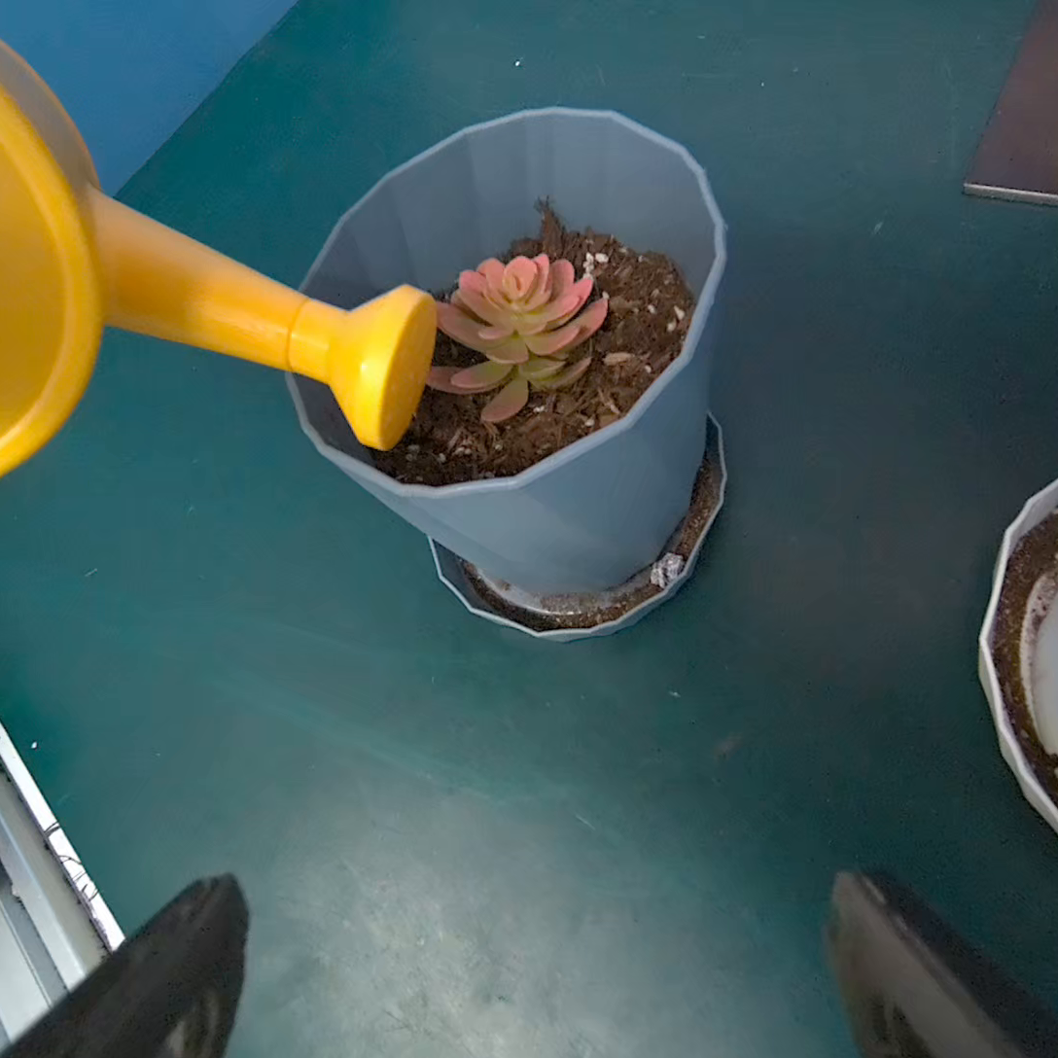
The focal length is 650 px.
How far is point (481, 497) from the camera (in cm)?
17.7
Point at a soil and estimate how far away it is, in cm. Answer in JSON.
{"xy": [450, 447], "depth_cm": 23.2}
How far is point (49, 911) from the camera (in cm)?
30.2
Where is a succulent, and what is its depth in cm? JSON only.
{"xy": [515, 313], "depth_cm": 22.4}
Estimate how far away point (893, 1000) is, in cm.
7.9
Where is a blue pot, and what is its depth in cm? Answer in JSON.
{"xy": [554, 528], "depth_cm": 20.1}
